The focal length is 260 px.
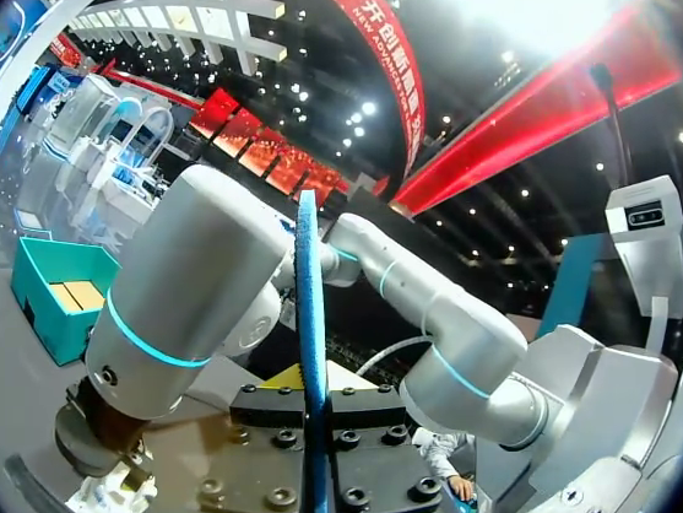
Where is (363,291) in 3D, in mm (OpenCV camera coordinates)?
(211, 332, 2458)

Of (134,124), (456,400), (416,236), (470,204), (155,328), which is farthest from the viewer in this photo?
(470,204)

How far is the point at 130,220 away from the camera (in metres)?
3.637

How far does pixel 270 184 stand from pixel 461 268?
5.012 m

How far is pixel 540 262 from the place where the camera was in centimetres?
513.2

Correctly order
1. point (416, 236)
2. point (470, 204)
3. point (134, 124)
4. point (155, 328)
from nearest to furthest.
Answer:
point (155, 328) → point (416, 236) → point (134, 124) → point (470, 204)

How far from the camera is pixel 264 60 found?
14.220ft

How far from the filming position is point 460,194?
5202mm

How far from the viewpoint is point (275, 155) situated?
6044 millimetres

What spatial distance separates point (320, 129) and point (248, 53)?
2577 mm

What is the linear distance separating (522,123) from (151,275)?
373.8 cm

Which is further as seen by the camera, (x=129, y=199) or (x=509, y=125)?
(x=129, y=199)

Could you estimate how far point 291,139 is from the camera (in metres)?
6.009

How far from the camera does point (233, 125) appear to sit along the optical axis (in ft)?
18.610

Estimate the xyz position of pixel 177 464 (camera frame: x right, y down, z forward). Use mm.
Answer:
(-309, 394, 296)

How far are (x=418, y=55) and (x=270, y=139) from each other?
4.211 m

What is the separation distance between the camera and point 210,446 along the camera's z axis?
41.0 centimetres

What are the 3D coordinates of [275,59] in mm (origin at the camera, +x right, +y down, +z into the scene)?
(-1204, -3797, 3803)

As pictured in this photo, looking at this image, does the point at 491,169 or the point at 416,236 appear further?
the point at 491,169

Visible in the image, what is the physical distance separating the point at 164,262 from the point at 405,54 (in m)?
4.053

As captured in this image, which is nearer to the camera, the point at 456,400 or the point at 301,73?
the point at 456,400

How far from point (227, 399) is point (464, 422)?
661 mm

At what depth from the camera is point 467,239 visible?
6.270 m
